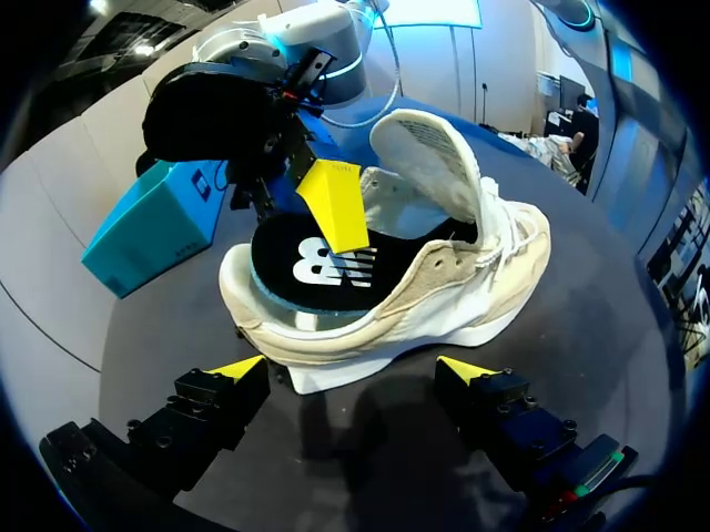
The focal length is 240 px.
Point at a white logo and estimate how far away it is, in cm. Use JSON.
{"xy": [318, 266], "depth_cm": 12.3}
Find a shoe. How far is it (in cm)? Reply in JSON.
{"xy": [462, 290], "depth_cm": 12.5}
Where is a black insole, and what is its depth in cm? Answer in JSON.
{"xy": [296, 268], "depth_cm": 12.0}
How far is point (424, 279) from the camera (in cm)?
10.5
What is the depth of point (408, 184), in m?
0.144
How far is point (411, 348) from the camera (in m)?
0.177
